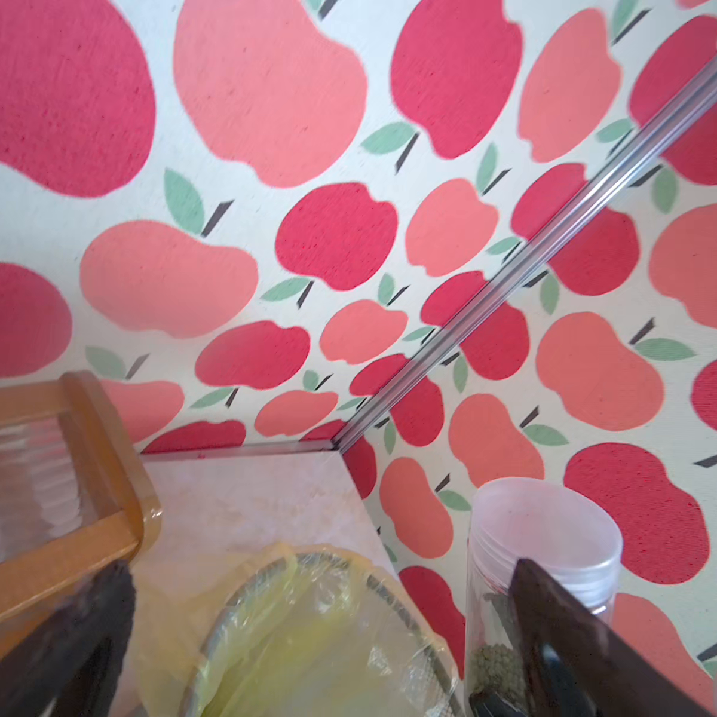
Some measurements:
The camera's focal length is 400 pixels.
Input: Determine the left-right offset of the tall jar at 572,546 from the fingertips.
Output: That's 10.7 centimetres to the right.
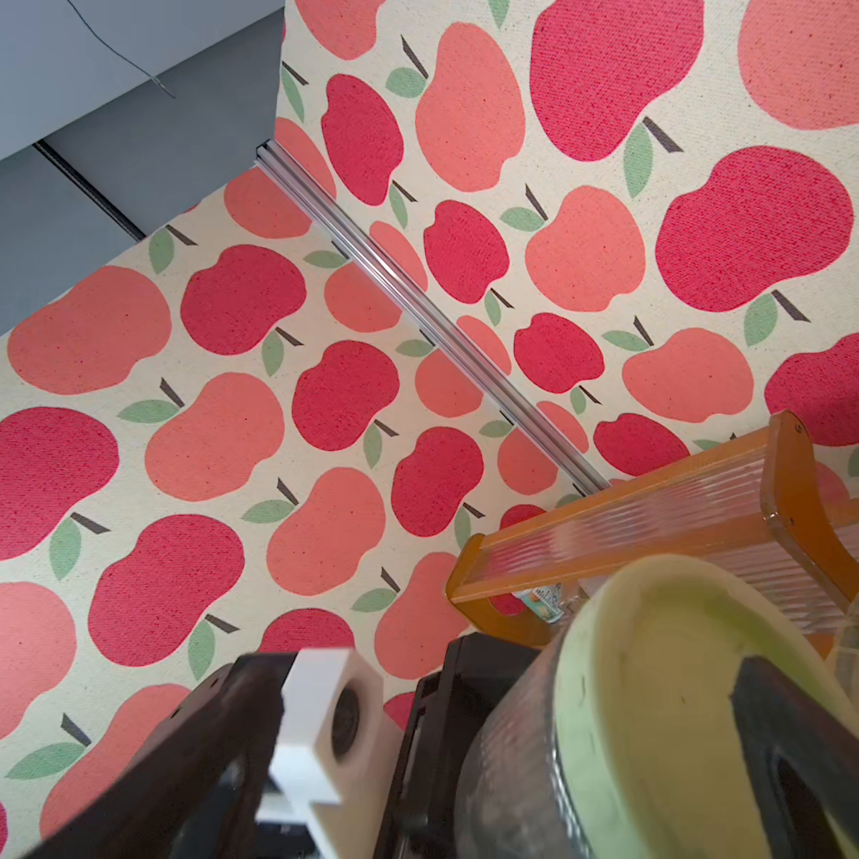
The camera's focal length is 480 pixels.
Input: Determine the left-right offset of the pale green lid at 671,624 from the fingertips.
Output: That's 4.2 centimetres to the right.
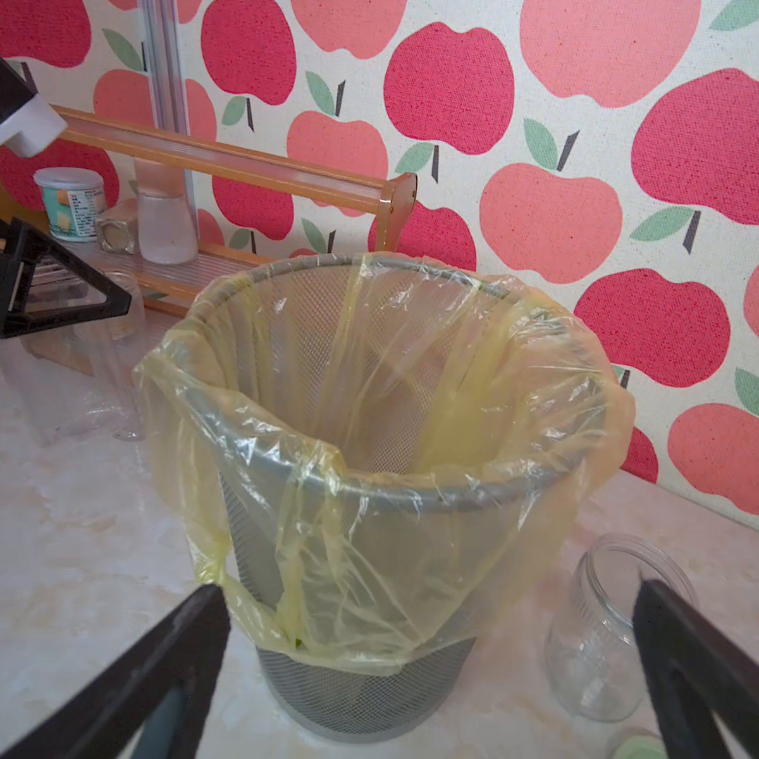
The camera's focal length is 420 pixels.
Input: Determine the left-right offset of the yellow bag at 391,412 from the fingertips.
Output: That's 3.3 centimetres to the left.
